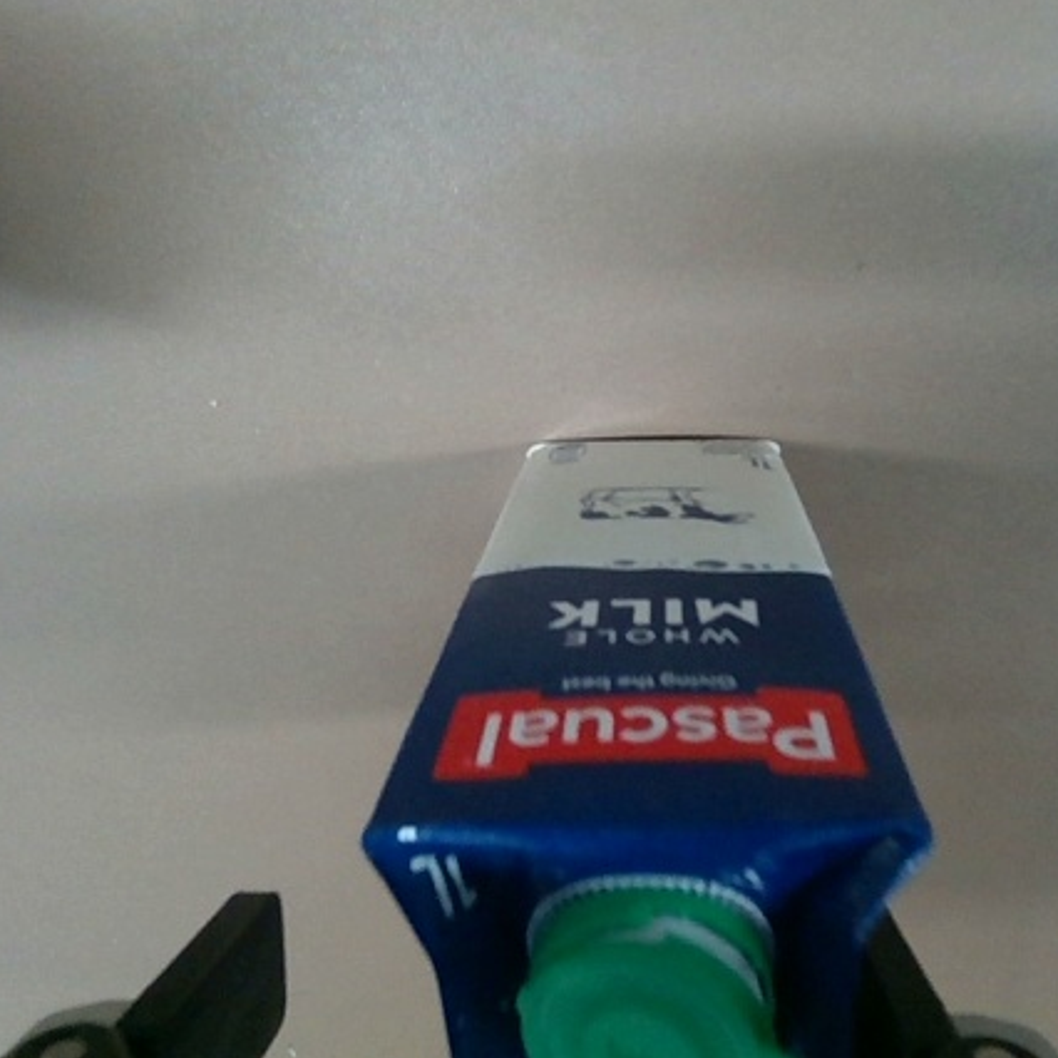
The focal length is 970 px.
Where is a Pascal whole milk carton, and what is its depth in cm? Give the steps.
Position in the image: (644, 835)
Edges: (376, 808), (920, 808)
Span in the image = 920 - 376 = 544 px
Real span ≈ 6.8 cm
Depth = focal length × real span / span in the image = 970 × 6.8 / 544 = 12.1 cm
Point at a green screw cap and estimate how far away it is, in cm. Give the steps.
Position in the image: (649, 992)
Edges: (533, 972), (775, 1044)
Span in the image = √((775 - 533)² + (1044 - 972)²) = 252 px
Real span ≈ 2.9 cm
Depth = focal length × real span / span in the image = 970 × 2.9 / 252 = 11.2 cm
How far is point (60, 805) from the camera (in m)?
0.347
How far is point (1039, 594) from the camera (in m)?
0.305
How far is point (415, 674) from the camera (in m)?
0.322
